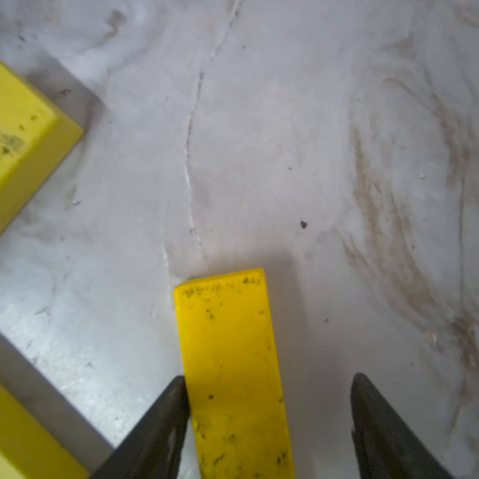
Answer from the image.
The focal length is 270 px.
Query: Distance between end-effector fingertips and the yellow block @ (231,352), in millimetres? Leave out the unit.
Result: 24
